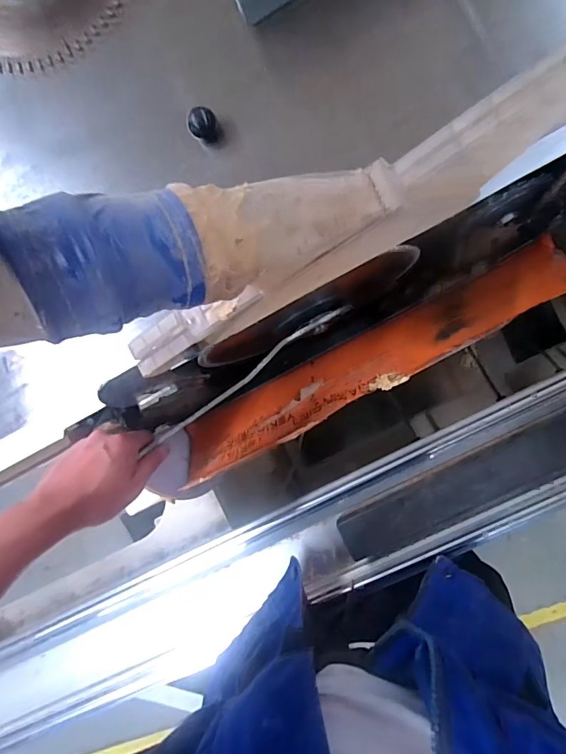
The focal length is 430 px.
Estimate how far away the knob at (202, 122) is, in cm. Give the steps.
Edge pixels: (202, 106), (202, 139)
Actual size ≈ 3.5 cm
Size in the image = 139 - 106 = 33 px
Depth = focal length × actual size / size in the image = 430 × 3.5 / 33 = 45.6 cm
